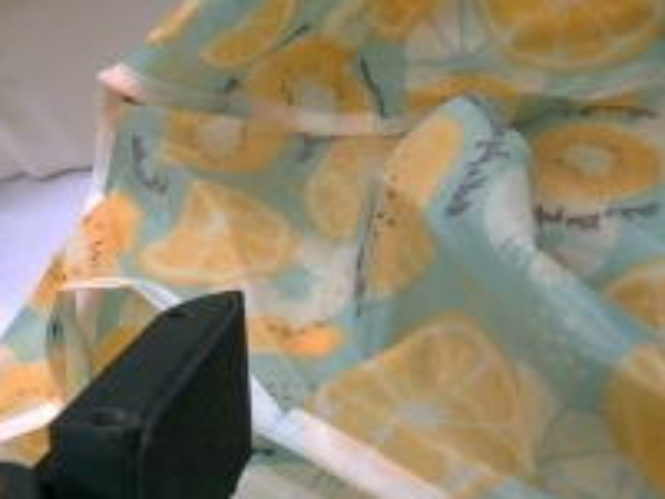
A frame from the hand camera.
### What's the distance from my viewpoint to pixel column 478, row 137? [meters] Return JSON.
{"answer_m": 0.147}

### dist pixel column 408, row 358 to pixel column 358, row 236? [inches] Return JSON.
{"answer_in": 2.3}

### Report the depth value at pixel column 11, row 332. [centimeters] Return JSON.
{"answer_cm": 22.1}

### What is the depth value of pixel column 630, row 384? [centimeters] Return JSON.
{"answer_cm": 10.7}

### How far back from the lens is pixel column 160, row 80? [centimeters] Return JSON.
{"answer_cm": 22.9}

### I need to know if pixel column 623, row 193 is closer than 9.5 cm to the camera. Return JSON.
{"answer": false}

